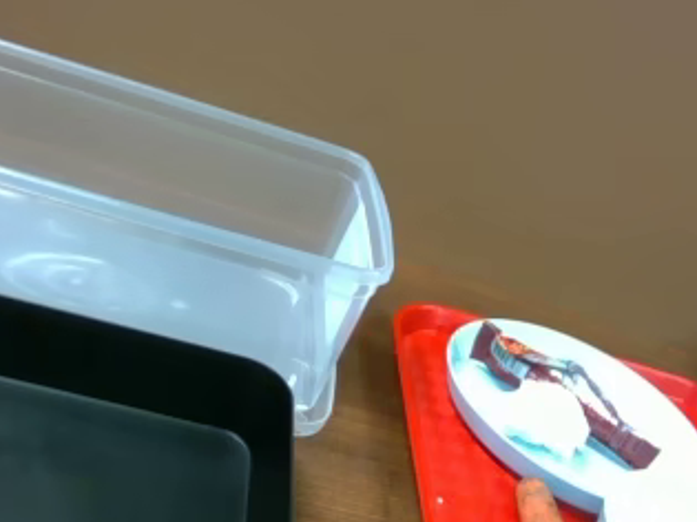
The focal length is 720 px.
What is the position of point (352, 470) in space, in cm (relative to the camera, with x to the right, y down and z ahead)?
(0.2, 11.0, 37.0)

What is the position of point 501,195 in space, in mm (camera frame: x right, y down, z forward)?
(127, -54, 609)

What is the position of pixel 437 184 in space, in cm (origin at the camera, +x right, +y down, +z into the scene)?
(7.3, -6.2, 60.5)

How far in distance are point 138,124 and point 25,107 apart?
0.073 meters

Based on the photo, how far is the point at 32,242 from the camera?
322 mm

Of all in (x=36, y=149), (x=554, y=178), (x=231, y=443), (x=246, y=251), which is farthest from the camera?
(x=554, y=178)

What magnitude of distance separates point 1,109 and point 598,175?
45.2 cm

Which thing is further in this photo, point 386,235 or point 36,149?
point 36,149

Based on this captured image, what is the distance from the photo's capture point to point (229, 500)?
32.1 cm

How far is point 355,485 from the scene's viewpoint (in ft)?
1.183

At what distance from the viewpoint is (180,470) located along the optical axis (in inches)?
12.88

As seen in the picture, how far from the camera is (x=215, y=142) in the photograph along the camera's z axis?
48.7 centimetres

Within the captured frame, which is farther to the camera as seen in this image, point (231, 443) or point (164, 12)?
point (164, 12)

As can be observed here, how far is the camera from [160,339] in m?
0.343

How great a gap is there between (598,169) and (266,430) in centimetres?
38.3

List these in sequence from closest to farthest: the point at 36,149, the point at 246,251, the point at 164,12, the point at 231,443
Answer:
the point at 246,251
the point at 231,443
the point at 36,149
the point at 164,12

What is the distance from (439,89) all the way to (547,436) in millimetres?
280

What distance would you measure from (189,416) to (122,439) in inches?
1.44

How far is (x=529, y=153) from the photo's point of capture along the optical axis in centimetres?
59.1

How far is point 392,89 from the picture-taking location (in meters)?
0.568

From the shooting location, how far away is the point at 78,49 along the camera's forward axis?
55.3cm

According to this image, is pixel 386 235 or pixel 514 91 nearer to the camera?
pixel 386 235

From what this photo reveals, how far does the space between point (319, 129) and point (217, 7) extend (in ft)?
0.386
